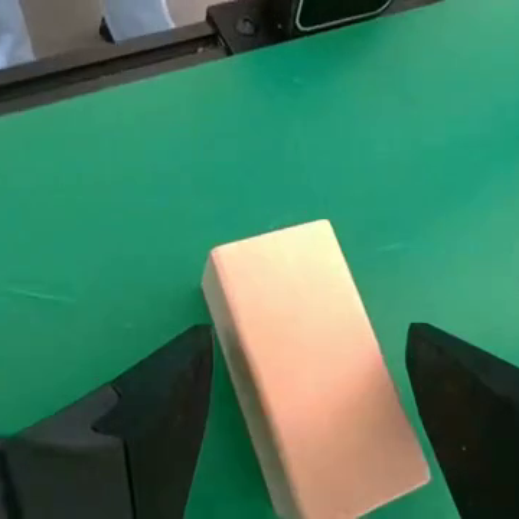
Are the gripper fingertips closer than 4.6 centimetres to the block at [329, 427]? yes
